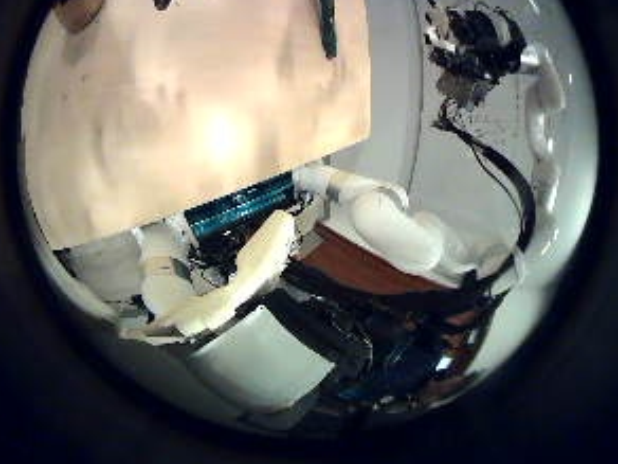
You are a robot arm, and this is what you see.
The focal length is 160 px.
how far the surface at (386,174) from the surface at (195,92)
I need it in inches. No need to be exact. Return JSON.
=> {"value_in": 51}
Let me check the distance from the surface at (314,257) to the surface at (411,183). I need it in inches. No need to be exact. Return JSON.
=> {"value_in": 50}
Less than 10 in from the camera: is that where the surface at (221,223) is? Return JSON.
=> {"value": false}
How far away does the surface at (352,195) sit from the point where this was shot? I need it in inches. No need to be exact. Return JSON.
=> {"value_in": 15}
How far away does the surface at (191,162) sit from the point where this was shot? I need it in inches. No need to be exact. Return JSON.
=> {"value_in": 9}
